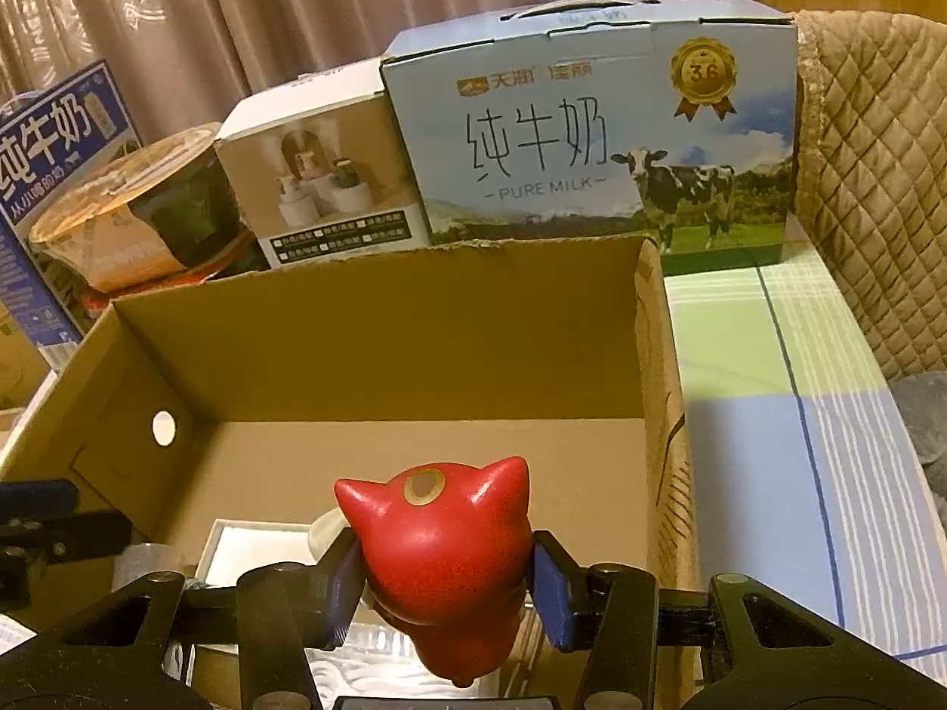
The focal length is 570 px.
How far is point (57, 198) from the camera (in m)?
0.423
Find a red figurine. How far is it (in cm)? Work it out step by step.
Position in the image: (445, 533)
Opposite edges: (369, 582), (528, 567)
Size in pixels = sqrt((528 - 369)^2 + (582 - 567)^2) = 160 px
Actual size: about 3.6 cm
Depth = focal length * actual size / size in pixels = 570 * 3.6 / 160 = 12.8 cm
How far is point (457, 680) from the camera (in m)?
0.137
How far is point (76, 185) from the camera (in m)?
0.416
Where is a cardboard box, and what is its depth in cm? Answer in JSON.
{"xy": [600, 115], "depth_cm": 31.1}
